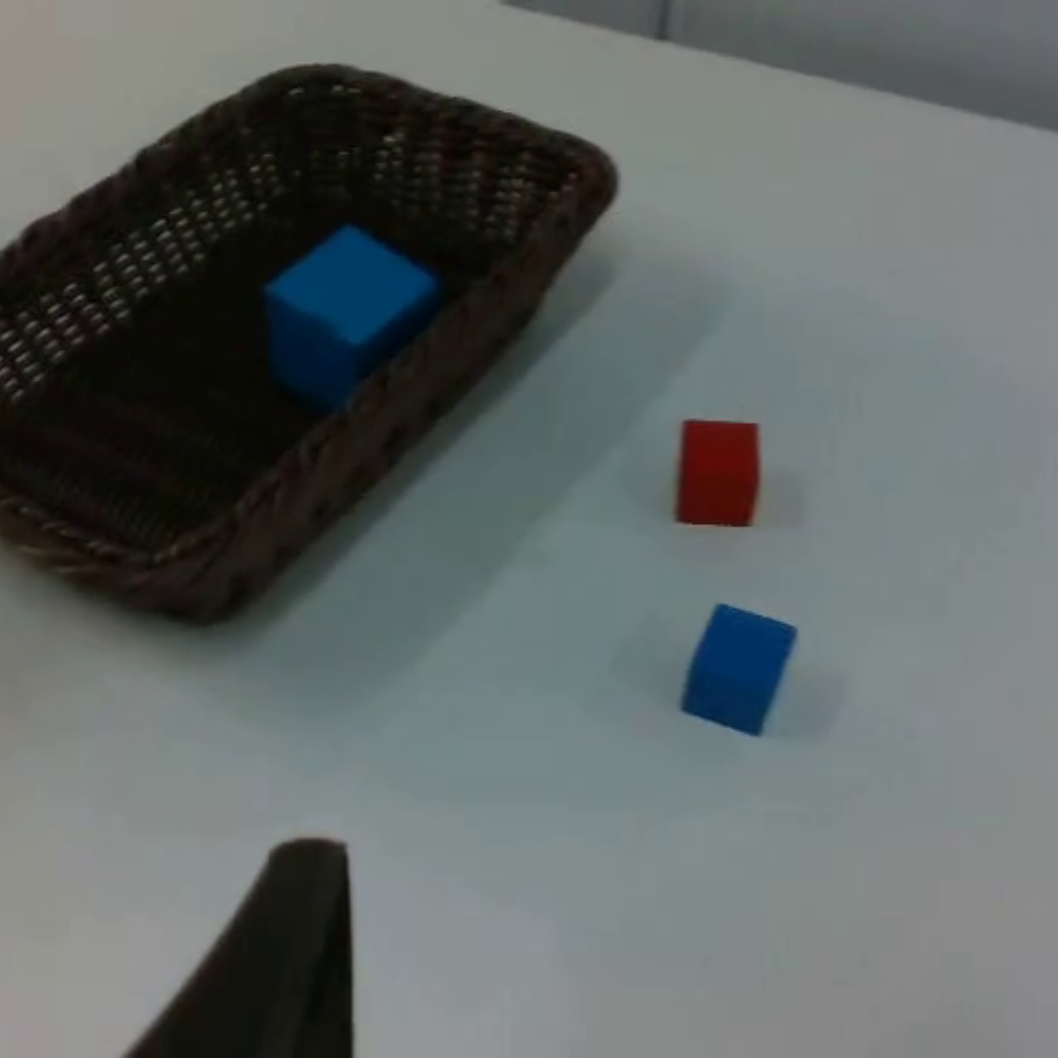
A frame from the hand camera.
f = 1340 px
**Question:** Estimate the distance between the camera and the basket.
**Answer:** 57.4 cm

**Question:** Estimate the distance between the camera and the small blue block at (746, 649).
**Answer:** 44.8 cm

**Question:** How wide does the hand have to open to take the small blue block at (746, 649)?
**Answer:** 2.9 cm

